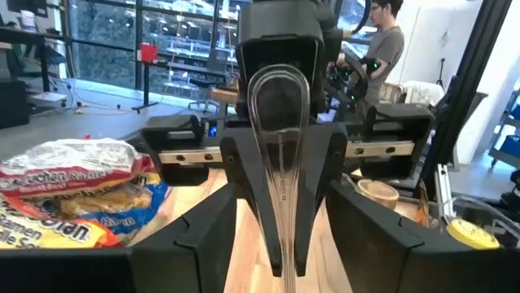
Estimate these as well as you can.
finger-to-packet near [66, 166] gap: 9.7 inches
